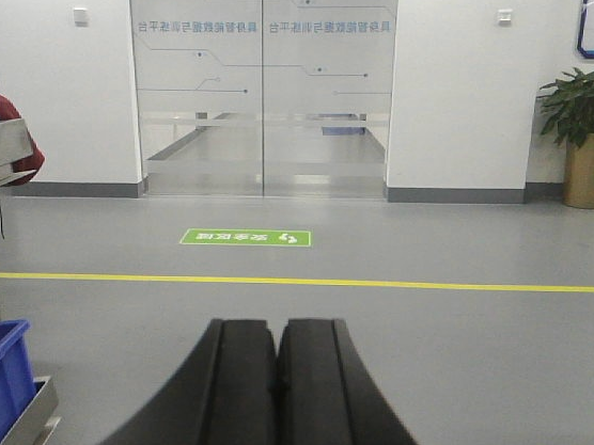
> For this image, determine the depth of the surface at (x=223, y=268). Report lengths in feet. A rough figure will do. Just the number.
8
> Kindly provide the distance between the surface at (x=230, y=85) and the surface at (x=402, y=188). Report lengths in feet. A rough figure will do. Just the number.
5
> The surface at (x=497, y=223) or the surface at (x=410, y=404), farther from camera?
surface at (x=497, y=223)
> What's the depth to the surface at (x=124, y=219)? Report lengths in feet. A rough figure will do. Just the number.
11
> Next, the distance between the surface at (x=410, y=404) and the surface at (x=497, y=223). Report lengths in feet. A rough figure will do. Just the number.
7
